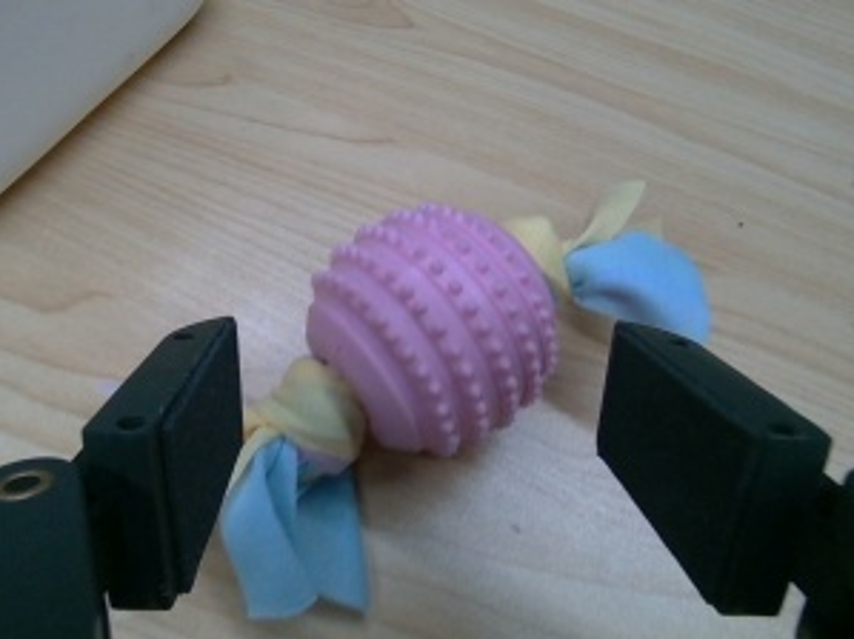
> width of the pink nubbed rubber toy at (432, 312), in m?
0.046 metres
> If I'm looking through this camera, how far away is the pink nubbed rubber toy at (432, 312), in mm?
121 millimetres
